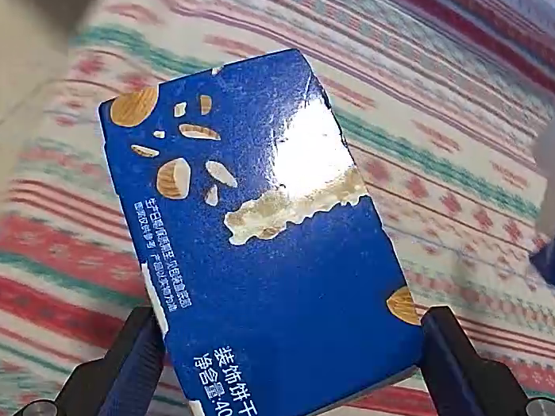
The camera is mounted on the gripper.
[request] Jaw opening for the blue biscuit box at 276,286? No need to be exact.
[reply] 2 in.
